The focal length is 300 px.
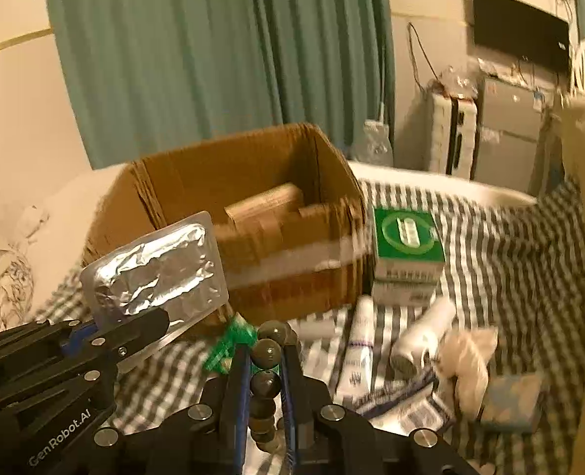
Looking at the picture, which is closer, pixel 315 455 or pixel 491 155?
pixel 315 455

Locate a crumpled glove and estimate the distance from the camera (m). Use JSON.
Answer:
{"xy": [470, 363], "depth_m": 0.213}

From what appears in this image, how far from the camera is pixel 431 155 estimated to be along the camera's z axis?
1.559m

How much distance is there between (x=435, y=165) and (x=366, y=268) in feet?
5.006

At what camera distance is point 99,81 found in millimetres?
788

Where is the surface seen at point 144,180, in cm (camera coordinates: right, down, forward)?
(-20.7, -8.5, 39.1)

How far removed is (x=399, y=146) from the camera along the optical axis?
195.9cm

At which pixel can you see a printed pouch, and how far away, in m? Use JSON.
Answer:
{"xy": [403, 403], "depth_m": 0.212}

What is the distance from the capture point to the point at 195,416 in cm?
7.0

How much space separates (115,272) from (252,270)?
141 mm

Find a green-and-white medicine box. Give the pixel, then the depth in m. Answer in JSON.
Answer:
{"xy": [408, 245], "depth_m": 0.298}

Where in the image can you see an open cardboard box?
(265,220)

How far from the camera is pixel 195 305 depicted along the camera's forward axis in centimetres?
16.8

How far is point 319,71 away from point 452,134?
90.0cm

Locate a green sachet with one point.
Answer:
(228, 343)

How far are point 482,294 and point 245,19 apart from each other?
1.928 m

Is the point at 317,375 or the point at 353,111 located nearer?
the point at 317,375

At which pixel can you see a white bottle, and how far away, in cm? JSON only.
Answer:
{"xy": [423, 334], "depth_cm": 25.9}

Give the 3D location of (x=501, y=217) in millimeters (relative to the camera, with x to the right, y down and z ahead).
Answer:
(341, -43, 410)

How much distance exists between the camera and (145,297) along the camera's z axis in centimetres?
14.2

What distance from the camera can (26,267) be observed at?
431mm

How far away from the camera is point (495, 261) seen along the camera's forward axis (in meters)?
0.367

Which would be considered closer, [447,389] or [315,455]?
[315,455]
